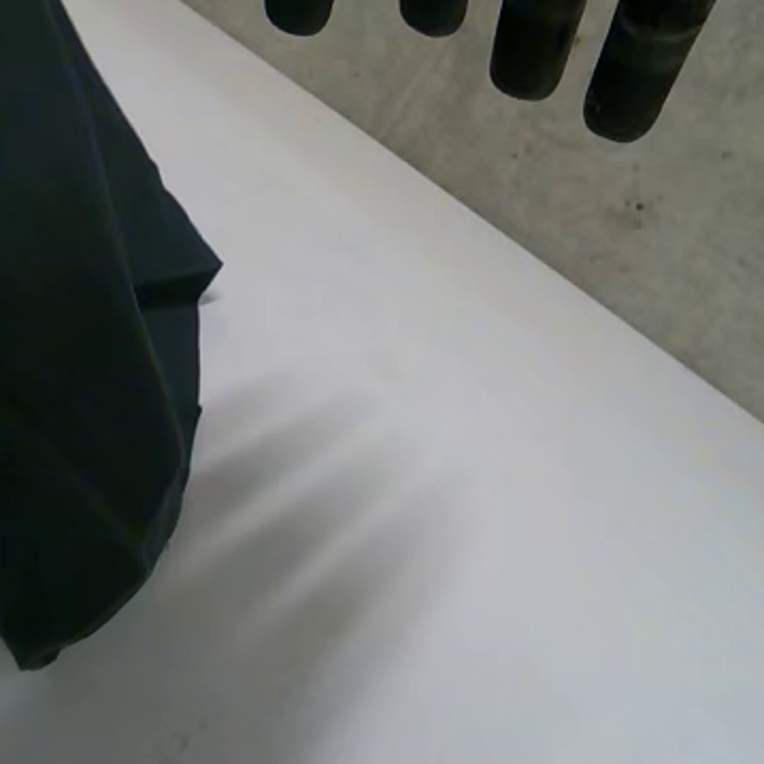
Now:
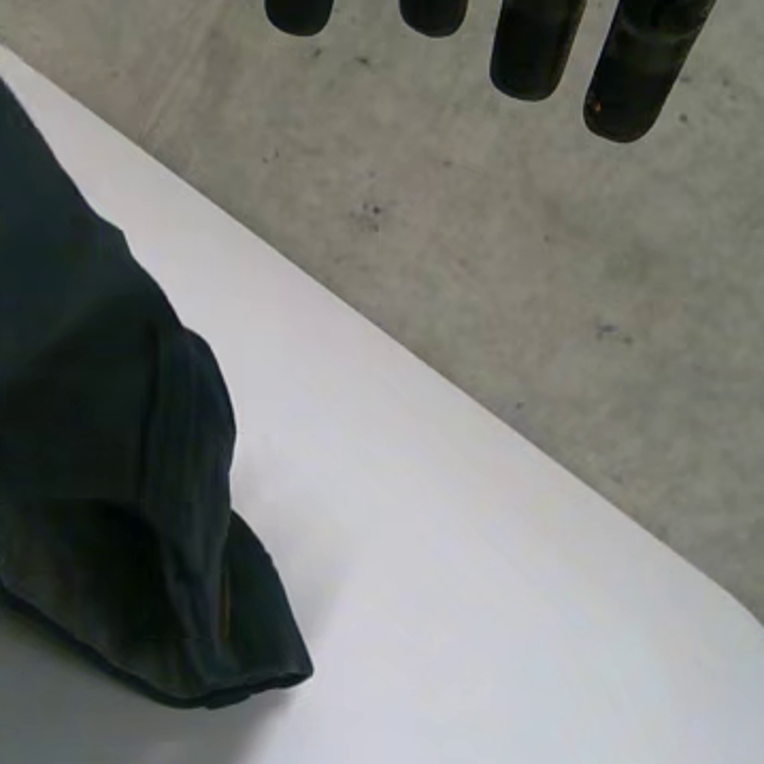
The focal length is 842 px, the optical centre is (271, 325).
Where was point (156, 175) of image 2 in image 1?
[401, 173]
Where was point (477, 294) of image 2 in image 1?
[758, 298]
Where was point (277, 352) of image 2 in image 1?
[545, 357]
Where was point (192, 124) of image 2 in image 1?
[437, 120]
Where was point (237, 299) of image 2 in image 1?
[497, 301]
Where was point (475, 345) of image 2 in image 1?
[753, 354]
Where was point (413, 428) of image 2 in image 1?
[693, 444]
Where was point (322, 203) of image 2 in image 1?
[578, 199]
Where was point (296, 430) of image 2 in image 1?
[578, 442]
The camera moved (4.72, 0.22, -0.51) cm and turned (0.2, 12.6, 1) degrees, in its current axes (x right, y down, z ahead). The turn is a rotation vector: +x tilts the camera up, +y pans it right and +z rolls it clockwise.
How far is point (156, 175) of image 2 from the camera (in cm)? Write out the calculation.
Match in image 1: (401, 173)
Lens distortion: small
Corrected for the turn = (401, 173) rotated by (-0.2, -12.6, -1) degrees = (212, 177)
Shift in x = 212 − 156 = 56 px
Pixels from centre = 212 − 271 = -59 px
Depth = (focal length × move right − pixels from centre × move ahead) / shift = (842 × 4.72 − (-59) × (-0.51)) / 56 = (3974.24 − 30.09) / 56 = 3944.15 / 56 = 70.4 cm
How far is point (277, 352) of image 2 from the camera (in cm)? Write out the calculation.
Match in image 1: (545, 357)
Lens distortion: small
Corrected for the turn = (545, 357) rotated by (-0.2, -12.6, -1) degrees = (352, 355)
Shift in x = 352 − 277 = 75 px
Pixels from centre = 352 − 271 = 81 px
Depth = (focal length × move right − pixels from centre × move ahead) / shift = (842 × 4.72 − 81 × (-0.51)) / 75 = (3974.24 − (-41.31)) / 75 = 4015.55 / 75 = 53.5 cm
